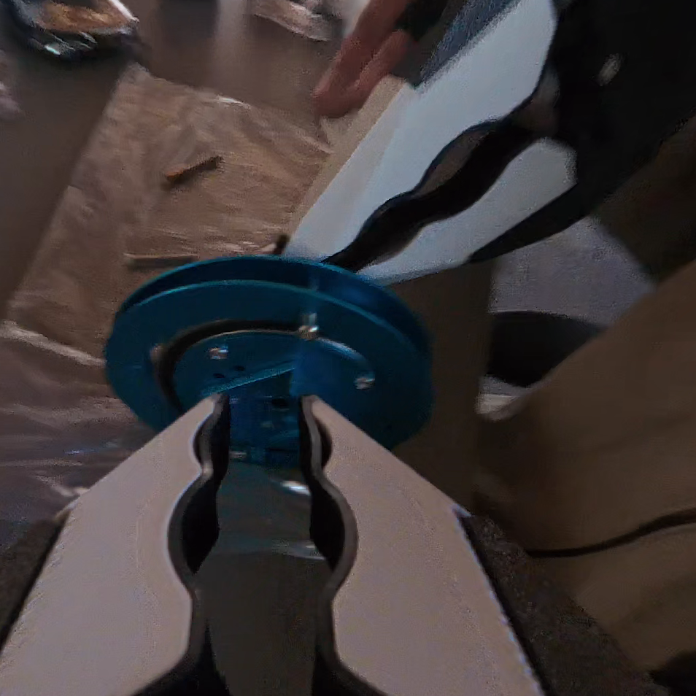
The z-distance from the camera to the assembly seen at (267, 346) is 181 mm.
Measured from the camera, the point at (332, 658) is 67 mm away.
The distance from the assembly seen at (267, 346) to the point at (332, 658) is 123 mm.
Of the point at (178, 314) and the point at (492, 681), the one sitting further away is the point at (178, 314).
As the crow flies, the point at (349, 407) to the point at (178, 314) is 66 mm.
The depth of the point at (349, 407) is 203 mm.
